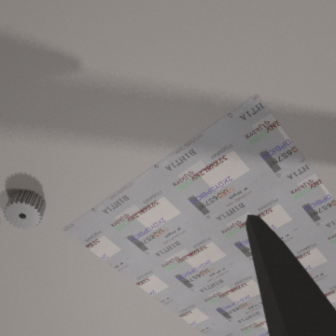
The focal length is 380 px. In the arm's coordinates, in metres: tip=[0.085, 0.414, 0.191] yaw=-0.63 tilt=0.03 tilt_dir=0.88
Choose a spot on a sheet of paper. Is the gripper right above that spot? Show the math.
Sheet of paper: at (204, 233)
Where the gripper would land: (137, 82)
Error right in the image ≈ 0.062 m
Error up in the image ≈ -0.148 m
Image right, in the arm's axes = (cos(yaw), sin(yaw)) = (cos(-0.63), sin(-0.63)) = (0.808, -0.589)
Image up, in the arm's axes = (-sin(yaw), cos(yaw)) = (0.589, 0.808)
Move = error right × image right + error up × image up = 0.062 × (0.808, -0.589) + (-0.148) × (0.589, 0.808) = (-0.037, -0.156) m
Target = tip + move = (0.085, 0.414) + (-0.037, -0.156) = (0.048, 0.258) m
Length of the move = √((-0.037)² + (-0.156)²) = 0.160 m
Lined up (within 0.02 m)? 0.160 ≥ 0.02, so no
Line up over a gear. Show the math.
Gear: at (24, 209)
Where the gripper would land: (137, 82)
Error right in the image ≈ -0.094 m
Error up in the image ≈ -0.107 m
Image right, in the arm's axes = (cos(yaw), sin(yaw)) = (cos(-0.63), sin(-0.63)) = (0.808, -0.589)
Image up, in the arm's axes = (-sin(yaw), cos(yaw)) = (0.589, 0.808)
Move = error right × image right + error up × image up = -0.094 × (0.808, -0.589) + (-0.107) × (0.589, 0.808) = (-0.139, -0.031) m
Target = tip + move = (0.085, 0.414) + (-0.139, -0.031) = (-0.054, 0.383) m
Length of the move = √((-0.139)² + (-0.031)²) = 0.142 m
Lined up to begin with (within 0.02 m)? 0.142 ≥ 0.02, so no
